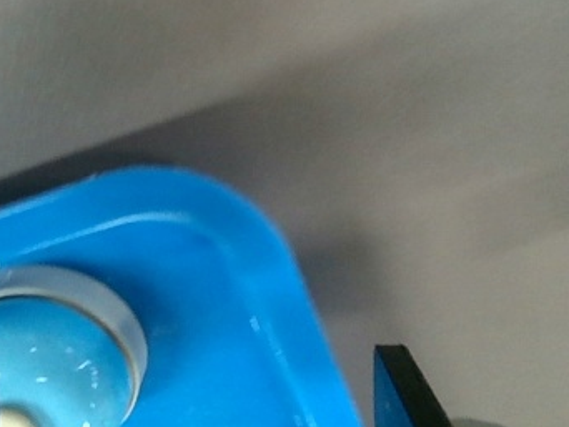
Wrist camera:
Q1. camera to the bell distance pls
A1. Somewhere near 18.0cm.

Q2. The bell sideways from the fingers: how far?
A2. Something like 4.1cm to the left.

